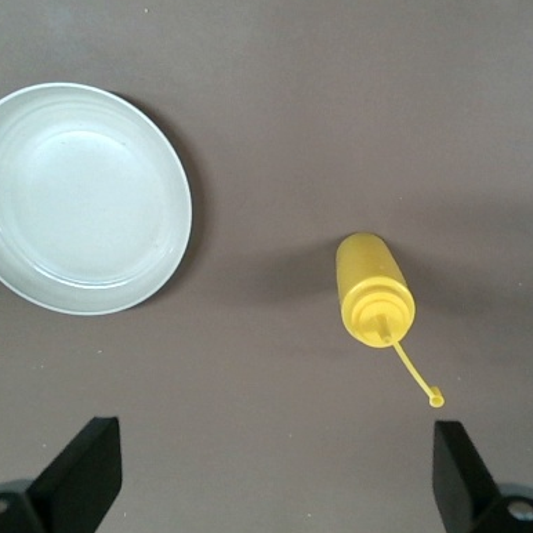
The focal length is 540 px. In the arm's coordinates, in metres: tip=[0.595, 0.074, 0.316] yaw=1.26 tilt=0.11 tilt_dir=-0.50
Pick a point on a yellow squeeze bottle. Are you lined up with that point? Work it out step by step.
Yellow squeeze bottle: pixel (373, 290)
Spot straight below the gripper: (307, 227)
Error right in the picture: about 0.044 m
Error up in the picture: about -0.011 m
Picture right, in the arm's axes = (cos(yaw), sin(yaw)) = (cos(1.26), sin(1.26)) = (0.306, 0.952)
Picture up, in the arm's axes = (-sin(yaw), cos(yaw)) = (-0.952, 0.306)
Move = error right * picture right + error up * picture up = 0.044 * (0.306, 0.952) + (-0.011) * (-0.952, 0.306) = (0.024, 0.039) m
New position = tip + move = (0.595, 0.074) + (0.024, 0.039) = (0.619, 0.113) m
Distance to move = sqrt(0.024^2 + 0.039^2) = 0.046 m
Lined up (within 0.02 m)? 0.046 >= 0.02, so no
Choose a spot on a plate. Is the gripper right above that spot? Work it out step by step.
Plate: pixel (75, 194)
Spot straight below the gripper: (307, 227)
Error right in the picture: about -0.202 m
Error up in the picture: about 0.033 m
Picture right, in the arm's axes = (cos(yaw), sin(yaw)) = (cos(1.26), sin(1.26)) = (0.306, 0.952)
Picture up, in the arm's axes = (-sin(yaw), cos(yaw)) = (-0.952, 0.306)
Move = error right * picture right + error up * picture up = -0.202 * (0.306, 0.952) + 0.033 * (-0.952, 0.306) = (-0.093, -0.182) m
New position = tip + move = (0.595, 0.074) + (-0.093, -0.182) = (0.502, -0.108) m
Distance to move = sqrt((-0.093)^2 + (-0.182)^2) = 0.204 m
Lined up (within 0.02 m)? 0.204 >= 0.02, so no
